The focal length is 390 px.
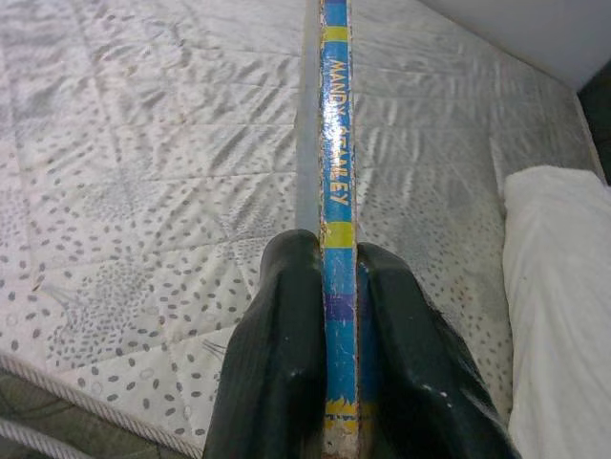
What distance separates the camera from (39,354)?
1.084ft

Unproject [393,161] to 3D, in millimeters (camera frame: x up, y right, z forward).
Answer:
(118, 144, 669)

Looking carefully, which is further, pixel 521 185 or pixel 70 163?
pixel 521 185

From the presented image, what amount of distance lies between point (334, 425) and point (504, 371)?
533 mm

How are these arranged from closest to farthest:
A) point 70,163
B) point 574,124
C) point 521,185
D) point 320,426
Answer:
point 320,426
point 70,163
point 521,185
point 574,124

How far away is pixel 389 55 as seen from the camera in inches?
35.26

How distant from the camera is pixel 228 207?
483 millimetres

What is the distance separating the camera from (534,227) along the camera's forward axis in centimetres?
58.9

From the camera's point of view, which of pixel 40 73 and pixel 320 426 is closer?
pixel 320 426

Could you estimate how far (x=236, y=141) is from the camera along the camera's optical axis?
0.55m

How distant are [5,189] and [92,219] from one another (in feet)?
0.29

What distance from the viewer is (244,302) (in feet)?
1.38

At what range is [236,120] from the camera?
57.8cm

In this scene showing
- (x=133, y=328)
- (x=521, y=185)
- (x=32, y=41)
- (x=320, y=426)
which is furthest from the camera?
(x=521, y=185)

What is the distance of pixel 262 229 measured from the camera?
0.48 meters

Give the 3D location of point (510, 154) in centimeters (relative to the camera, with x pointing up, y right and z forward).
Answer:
(16.5, 43.5, 84.5)

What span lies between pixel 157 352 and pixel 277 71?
52.0cm

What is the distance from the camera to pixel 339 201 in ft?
0.27

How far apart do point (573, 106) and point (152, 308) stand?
4.104 ft

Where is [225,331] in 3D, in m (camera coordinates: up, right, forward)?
(-0.103, -0.086, 0.396)

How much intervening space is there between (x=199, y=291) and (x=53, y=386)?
145 millimetres

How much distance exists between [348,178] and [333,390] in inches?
1.69

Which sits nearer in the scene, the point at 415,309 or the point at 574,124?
the point at 415,309
